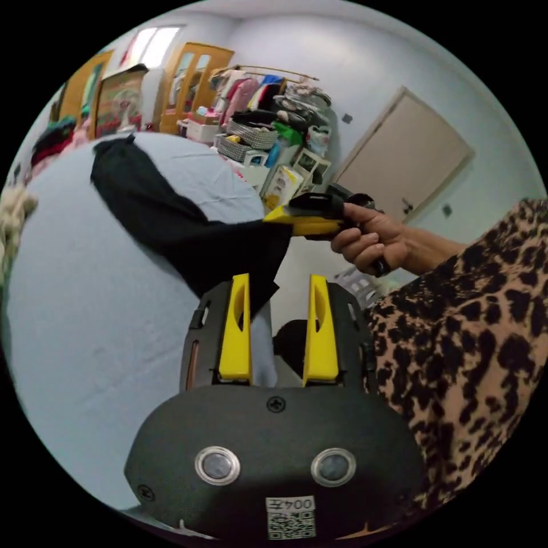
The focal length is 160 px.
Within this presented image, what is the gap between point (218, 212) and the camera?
457mm

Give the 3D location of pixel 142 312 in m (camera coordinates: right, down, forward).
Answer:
(-0.256, 0.062, 0.239)

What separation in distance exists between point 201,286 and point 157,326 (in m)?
0.122

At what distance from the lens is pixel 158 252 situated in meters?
0.308

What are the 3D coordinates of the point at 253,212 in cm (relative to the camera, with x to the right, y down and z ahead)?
(-8.3, -23.4, 53.2)

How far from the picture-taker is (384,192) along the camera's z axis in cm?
200.2

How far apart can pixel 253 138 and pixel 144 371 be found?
2.277 m

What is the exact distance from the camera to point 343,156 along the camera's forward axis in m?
2.050

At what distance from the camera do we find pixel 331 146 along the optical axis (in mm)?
2053

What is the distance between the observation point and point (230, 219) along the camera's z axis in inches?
18.24

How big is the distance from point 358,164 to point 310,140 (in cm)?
85.9

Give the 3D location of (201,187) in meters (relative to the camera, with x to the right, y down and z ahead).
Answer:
(-0.272, -0.329, 0.485)

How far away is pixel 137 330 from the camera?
0.219m

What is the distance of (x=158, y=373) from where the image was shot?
8.10 inches

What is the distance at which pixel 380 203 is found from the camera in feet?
7.014
